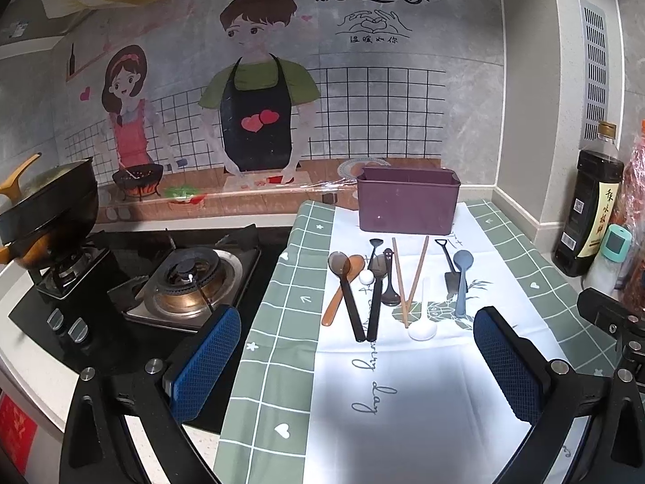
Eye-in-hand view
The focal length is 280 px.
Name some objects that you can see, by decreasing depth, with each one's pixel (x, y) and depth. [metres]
- purple plastic box: [391, 200], 0.492 m
- wooden spoon: [357, 262], 0.435 m
- black spoon: [380, 266], 0.434 m
- blue spoon: [463, 259], 0.428 m
- black spoon: [339, 263], 0.428 m
- small black shovel: [452, 278], 0.396 m
- black spoon: [390, 297], 0.370 m
- white plastic spoon: [424, 329], 0.313 m

